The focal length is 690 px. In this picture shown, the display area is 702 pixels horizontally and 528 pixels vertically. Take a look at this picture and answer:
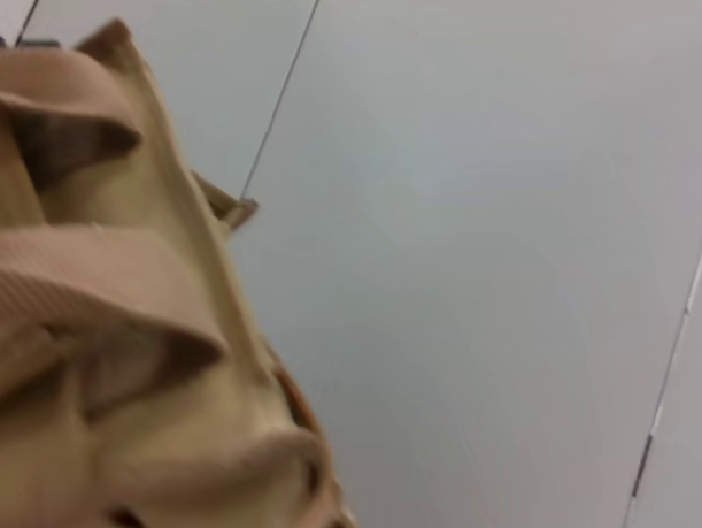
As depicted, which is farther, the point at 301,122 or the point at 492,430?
the point at 301,122

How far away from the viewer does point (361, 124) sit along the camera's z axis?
2.171 feet

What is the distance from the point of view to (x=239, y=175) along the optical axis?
69.5 cm

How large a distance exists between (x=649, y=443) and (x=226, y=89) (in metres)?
0.519

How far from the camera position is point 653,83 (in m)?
0.571

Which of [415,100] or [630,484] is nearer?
[630,484]

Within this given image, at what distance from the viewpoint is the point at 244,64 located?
28.96 inches

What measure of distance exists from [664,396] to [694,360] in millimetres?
34

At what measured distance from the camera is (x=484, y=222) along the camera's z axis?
1.934ft

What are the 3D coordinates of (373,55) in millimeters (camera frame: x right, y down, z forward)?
(22, -203, 679)

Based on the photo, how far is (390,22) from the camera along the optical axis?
684mm

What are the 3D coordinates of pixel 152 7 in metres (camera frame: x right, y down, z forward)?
(-0.230, -0.296, 0.812)

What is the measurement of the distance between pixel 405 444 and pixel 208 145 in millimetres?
365

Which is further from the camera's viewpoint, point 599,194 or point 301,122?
point 301,122

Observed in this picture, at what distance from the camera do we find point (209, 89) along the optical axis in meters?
0.743

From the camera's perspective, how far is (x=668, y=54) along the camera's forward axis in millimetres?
573

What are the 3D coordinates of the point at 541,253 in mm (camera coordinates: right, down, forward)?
(155, -8, 565)

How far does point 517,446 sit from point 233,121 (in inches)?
16.59

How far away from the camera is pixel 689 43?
56.9 cm

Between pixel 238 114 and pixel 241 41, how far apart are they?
8.7cm

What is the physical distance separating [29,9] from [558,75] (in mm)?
666
